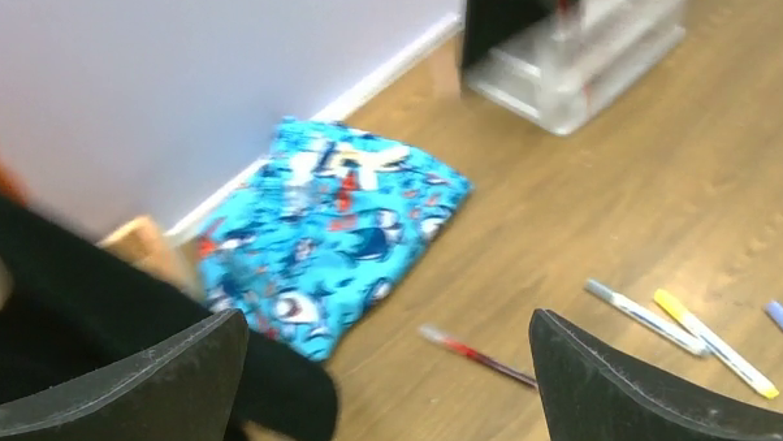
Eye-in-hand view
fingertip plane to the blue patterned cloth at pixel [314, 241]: 12.2 inches.
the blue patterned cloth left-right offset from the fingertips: 4.0 inches left.
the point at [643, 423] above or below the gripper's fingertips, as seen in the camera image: Below.
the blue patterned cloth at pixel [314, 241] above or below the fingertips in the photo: Above.
